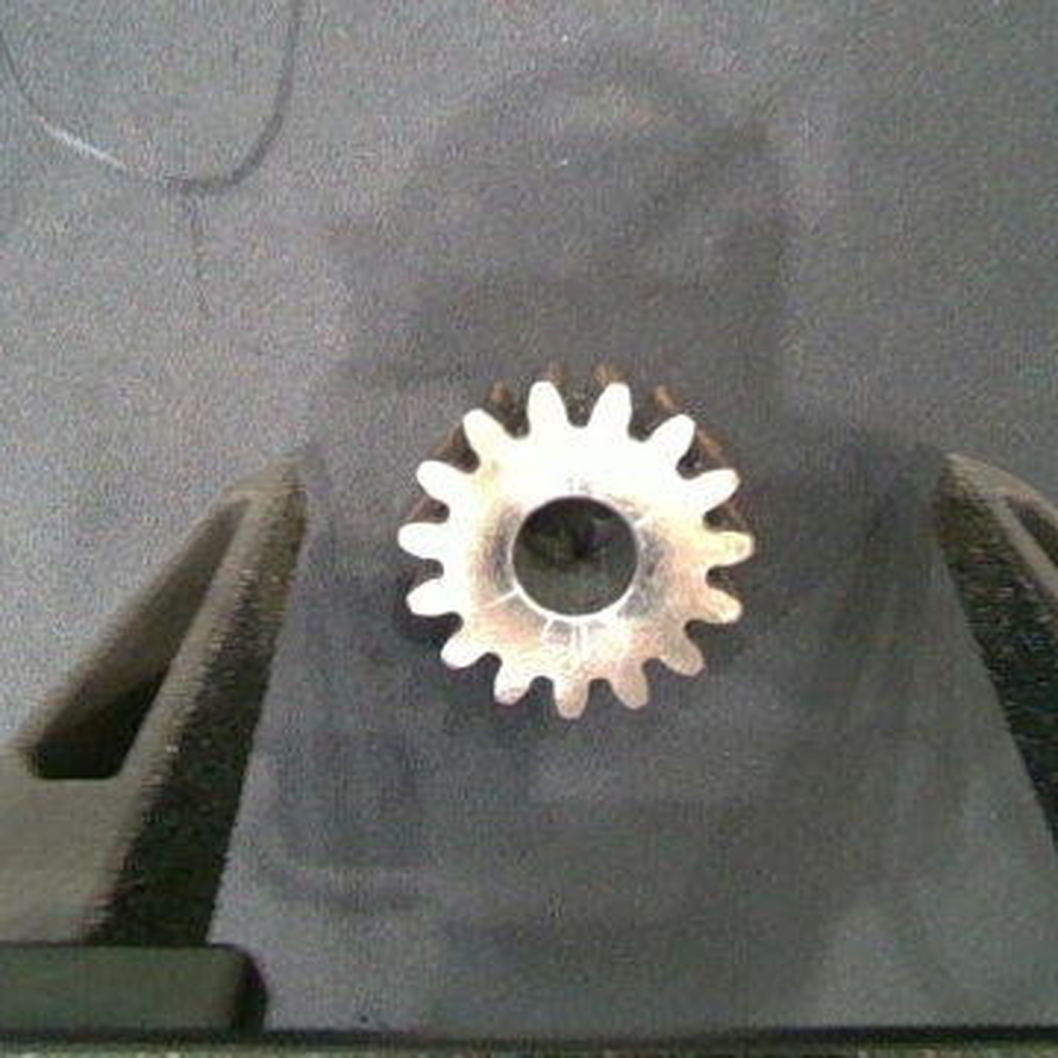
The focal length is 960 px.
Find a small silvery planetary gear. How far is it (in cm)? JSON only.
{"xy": [539, 545], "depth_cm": 12.2}
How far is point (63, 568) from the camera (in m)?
0.14
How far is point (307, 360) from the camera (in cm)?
13.2
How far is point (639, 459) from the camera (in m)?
0.11
